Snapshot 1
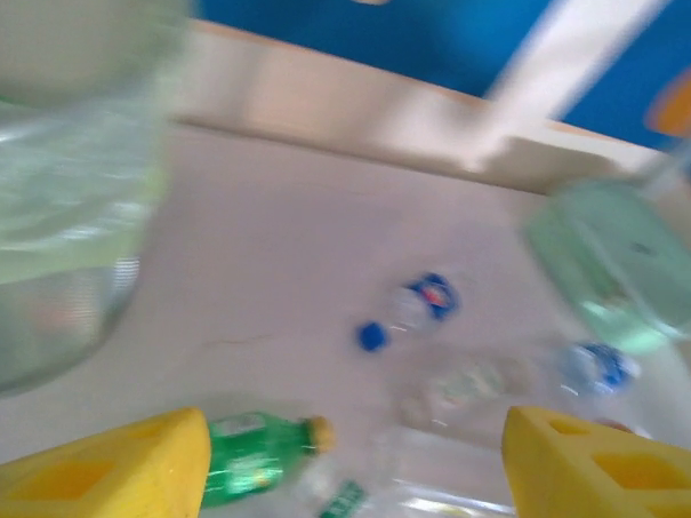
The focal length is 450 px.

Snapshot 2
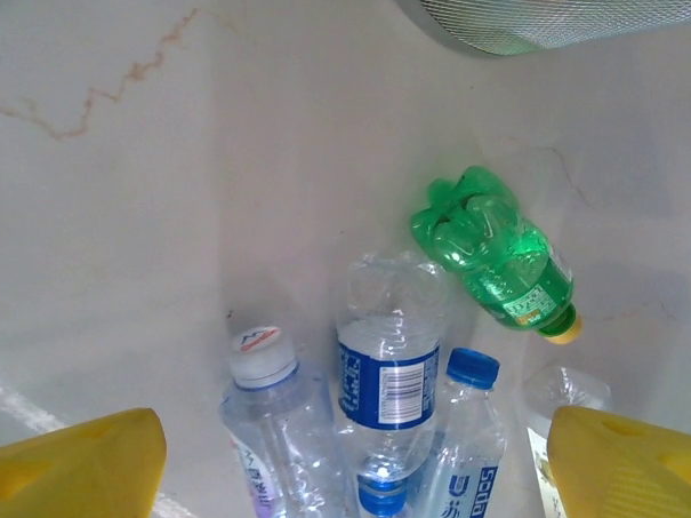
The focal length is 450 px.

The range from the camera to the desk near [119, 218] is 20.5 centimetres.
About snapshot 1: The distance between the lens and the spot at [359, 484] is 39.7 centimetres.
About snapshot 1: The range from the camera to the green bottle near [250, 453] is 32.6 centimetres.
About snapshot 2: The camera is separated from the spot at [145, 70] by 20.0 centimetres.
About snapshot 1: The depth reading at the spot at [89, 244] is 20.1 centimetres.
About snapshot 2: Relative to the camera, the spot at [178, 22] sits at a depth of 20.3 centimetres.
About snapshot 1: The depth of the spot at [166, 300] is 43.5 centimetres.
